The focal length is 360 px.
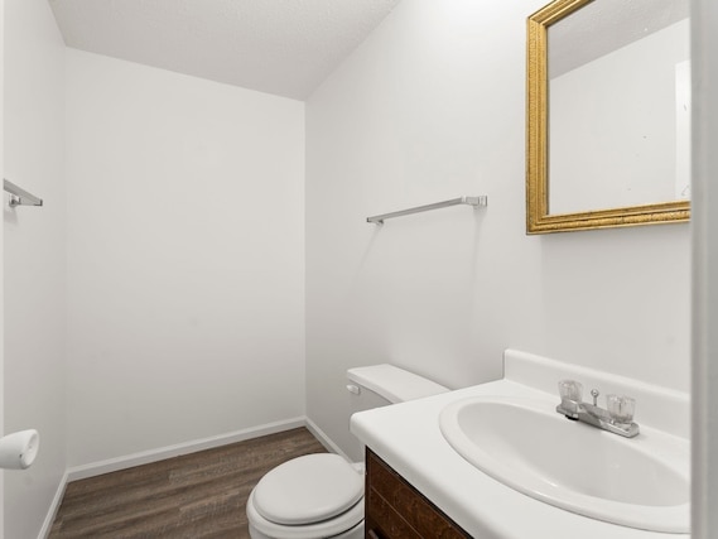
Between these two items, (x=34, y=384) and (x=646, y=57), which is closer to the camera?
(x=646, y=57)

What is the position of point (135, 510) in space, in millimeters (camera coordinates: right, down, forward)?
(-1082, 1165, 1685)

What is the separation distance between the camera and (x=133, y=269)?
6.71ft

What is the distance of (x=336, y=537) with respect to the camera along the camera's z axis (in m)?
1.07

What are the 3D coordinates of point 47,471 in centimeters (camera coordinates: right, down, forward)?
(-139, 90, 154)

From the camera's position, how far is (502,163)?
1.14 m

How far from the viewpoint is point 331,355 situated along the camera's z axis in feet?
7.28

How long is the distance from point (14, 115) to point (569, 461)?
6.40 feet

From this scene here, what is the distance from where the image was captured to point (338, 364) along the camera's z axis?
84.0 inches

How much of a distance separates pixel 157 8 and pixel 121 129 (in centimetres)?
72

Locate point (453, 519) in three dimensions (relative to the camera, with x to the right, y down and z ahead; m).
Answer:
(0.15, 0.41, 0.59)

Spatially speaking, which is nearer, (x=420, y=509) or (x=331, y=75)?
(x=420, y=509)

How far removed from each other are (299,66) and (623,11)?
1.70 meters

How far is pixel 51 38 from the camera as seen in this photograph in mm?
1607

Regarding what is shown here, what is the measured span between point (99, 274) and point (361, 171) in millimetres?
1579

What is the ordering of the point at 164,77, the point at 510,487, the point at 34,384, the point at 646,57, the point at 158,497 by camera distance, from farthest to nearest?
the point at 164,77 → the point at 158,497 → the point at 34,384 → the point at 646,57 → the point at 510,487

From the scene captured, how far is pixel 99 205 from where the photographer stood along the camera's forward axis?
6.42 ft

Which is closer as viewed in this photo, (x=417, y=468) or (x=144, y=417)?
(x=417, y=468)

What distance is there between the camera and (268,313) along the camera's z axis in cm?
244

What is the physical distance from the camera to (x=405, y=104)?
61.8 inches

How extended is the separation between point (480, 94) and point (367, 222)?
2.63 feet

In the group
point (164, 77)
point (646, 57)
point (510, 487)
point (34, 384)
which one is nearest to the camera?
point (510, 487)

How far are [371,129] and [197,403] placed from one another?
1943mm
